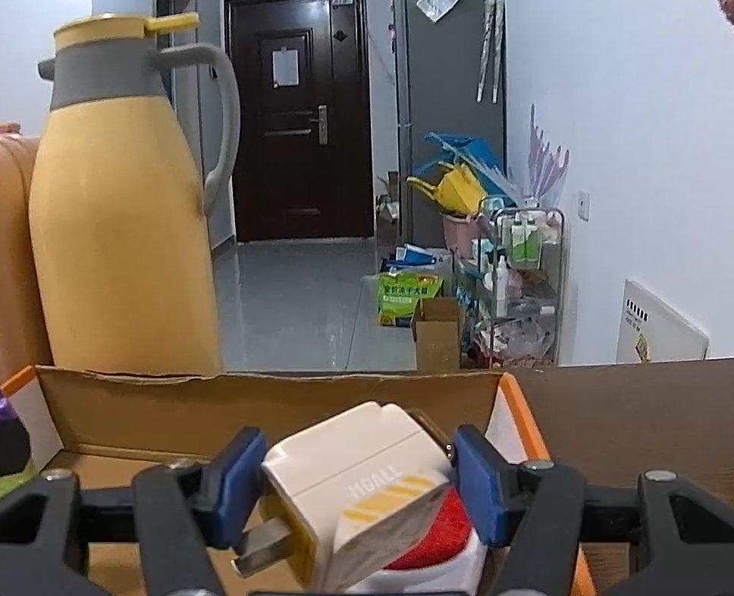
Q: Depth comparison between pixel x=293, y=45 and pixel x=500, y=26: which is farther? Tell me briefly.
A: Comparing how far pixel x=293, y=45 and pixel x=500, y=26 are from the camera, the farther is pixel x=293, y=45.
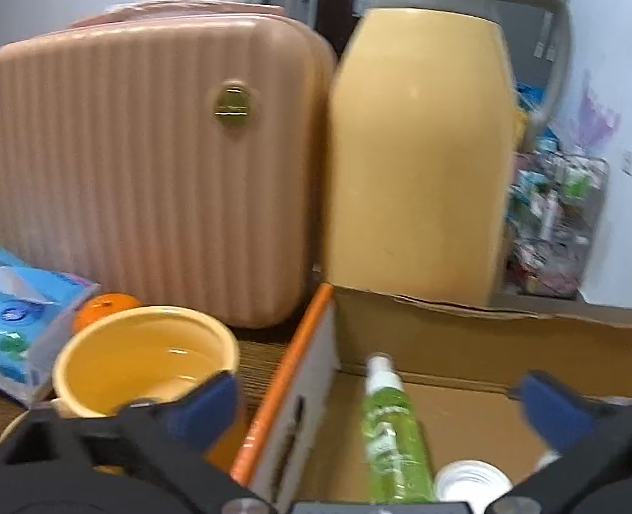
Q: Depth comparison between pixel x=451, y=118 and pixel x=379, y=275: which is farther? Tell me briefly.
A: Comparing how far pixel x=451, y=118 and pixel x=379, y=275 are from the camera, the farther is pixel x=379, y=275.
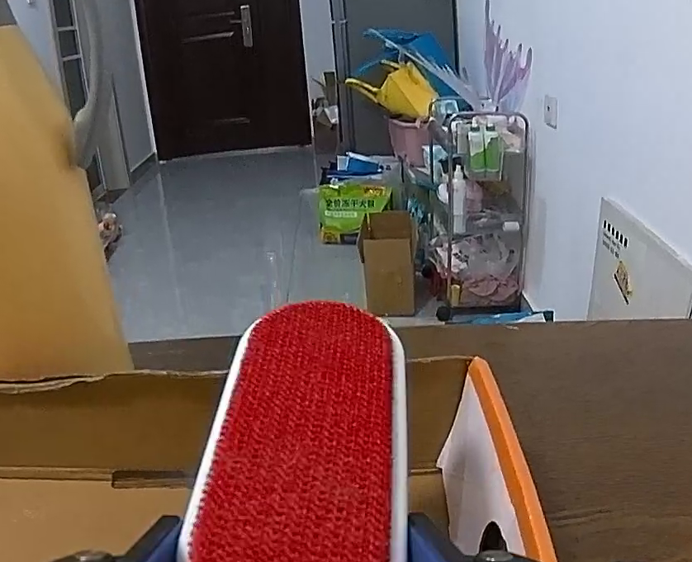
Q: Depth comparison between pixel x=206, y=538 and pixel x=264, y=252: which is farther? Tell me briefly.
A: Comparing how far pixel x=206, y=538 and pixel x=264, y=252 are from the camera, the farther is pixel x=264, y=252.
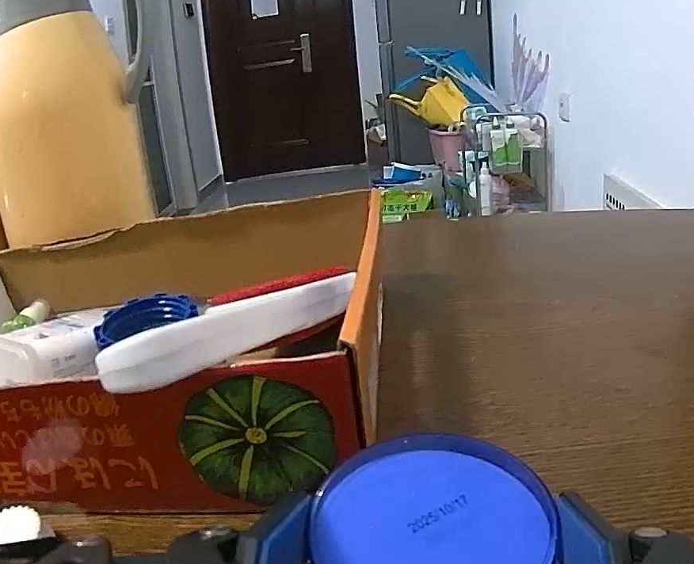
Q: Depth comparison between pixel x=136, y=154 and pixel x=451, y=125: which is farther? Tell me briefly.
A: Comparing how far pixel x=136, y=154 and pixel x=451, y=125 are from the camera, the farther is pixel x=451, y=125.
